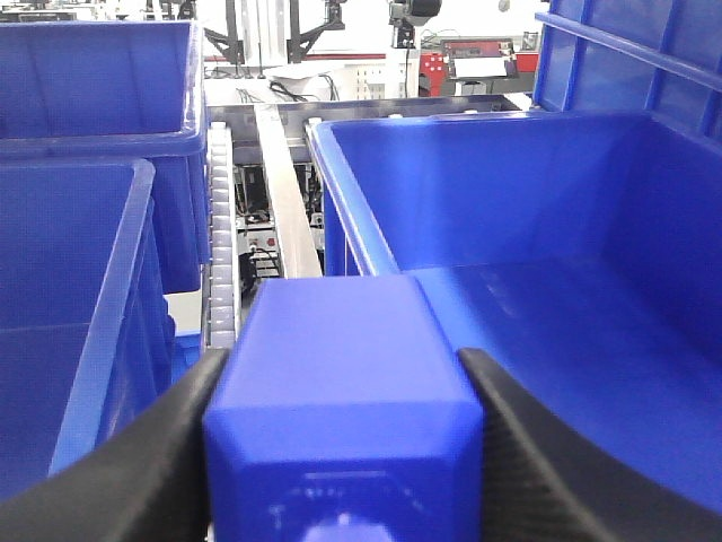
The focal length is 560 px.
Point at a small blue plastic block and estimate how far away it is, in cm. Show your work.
Position in the image: (340, 395)
Edge pixels: (208, 409), (481, 409)
Size in the image = 481 - 208 = 273 px
Physical size ≈ 4.1 cm
Distance = focal length * physical size / size in the image = 560 * 4.1 / 273 = 8.4 cm
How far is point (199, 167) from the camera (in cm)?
49.4
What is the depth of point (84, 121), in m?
0.834
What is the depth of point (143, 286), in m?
0.381
